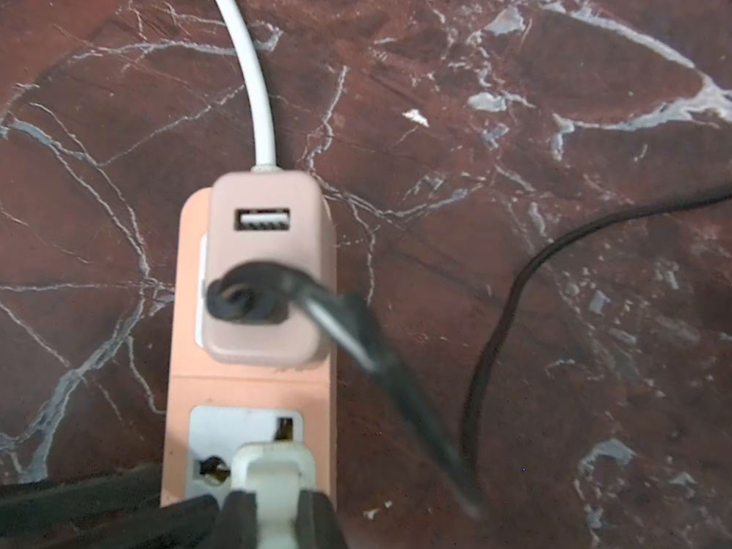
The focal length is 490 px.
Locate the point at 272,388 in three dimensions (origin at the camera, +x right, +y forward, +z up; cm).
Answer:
(-2.8, 14.5, -3.1)

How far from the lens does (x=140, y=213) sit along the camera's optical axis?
0.183 meters

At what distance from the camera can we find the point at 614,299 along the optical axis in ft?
0.596

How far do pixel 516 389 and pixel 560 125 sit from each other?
0.088 meters

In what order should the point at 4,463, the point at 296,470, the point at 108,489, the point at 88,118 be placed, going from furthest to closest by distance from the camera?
1. the point at 88,118
2. the point at 4,463
3. the point at 108,489
4. the point at 296,470

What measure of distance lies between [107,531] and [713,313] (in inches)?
7.40

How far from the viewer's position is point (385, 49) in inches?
7.65

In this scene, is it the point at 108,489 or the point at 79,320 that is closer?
the point at 108,489

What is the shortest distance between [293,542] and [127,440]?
0.367 ft

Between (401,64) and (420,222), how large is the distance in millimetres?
59

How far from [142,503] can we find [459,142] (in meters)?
0.157

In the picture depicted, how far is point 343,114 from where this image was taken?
0.623ft

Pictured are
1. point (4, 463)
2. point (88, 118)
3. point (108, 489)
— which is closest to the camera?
point (108, 489)

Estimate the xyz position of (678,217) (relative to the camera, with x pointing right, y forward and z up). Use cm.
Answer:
(10.1, 18.6, 1.9)

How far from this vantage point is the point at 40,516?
12.7 cm

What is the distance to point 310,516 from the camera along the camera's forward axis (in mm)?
87

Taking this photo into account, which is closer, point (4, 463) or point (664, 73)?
point (4, 463)

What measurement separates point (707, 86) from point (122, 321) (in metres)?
0.224

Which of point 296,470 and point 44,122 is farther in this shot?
point 44,122

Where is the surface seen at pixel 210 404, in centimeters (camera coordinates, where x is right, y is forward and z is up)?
(-4.7, 14.4, -3.6)

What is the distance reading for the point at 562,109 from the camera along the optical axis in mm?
191

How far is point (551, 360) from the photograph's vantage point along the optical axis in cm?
17.8

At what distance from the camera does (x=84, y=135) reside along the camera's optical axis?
0.616 feet
